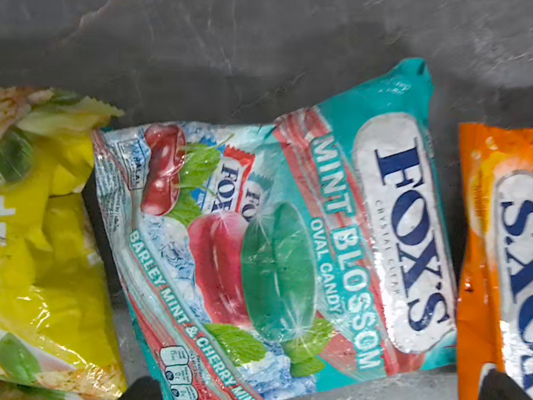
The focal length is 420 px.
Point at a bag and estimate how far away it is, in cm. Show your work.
Position in the image: (279, 239)
Edge pixels: (124, 286), (441, 212)
Size in the image = √((441 − 124)² + (286 − 212)²) = 326 px
True size ≈ 13.6 cm
Depth = focal length × true size ÷ size in the image = 420 × 13.6 ÷ 326 = 17.5 cm
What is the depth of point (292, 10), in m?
0.20
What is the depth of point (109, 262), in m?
0.20
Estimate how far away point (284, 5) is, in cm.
20.2
